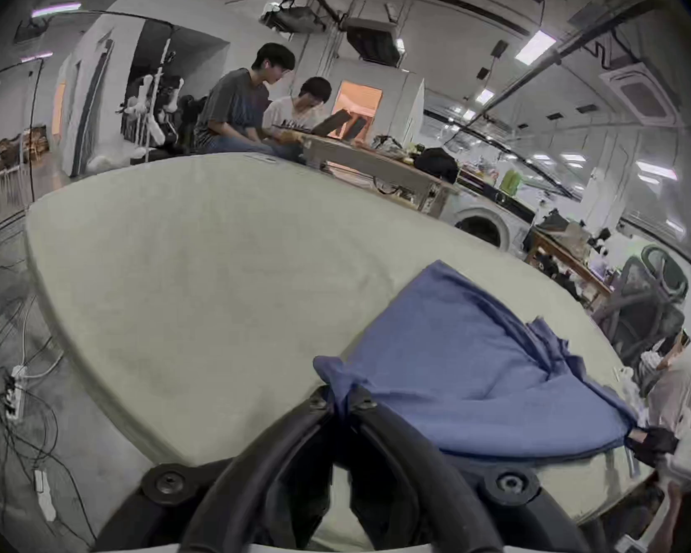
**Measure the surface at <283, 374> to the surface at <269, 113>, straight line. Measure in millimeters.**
Approximately 1795 millimeters.

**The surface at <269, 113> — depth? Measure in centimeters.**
137.8 centimeters or so.

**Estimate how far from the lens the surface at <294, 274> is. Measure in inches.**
11.8 inches.

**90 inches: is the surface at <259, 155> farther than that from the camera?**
no

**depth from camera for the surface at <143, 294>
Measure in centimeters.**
Somewhere near 18.6 centimeters.

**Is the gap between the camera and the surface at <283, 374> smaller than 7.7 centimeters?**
no

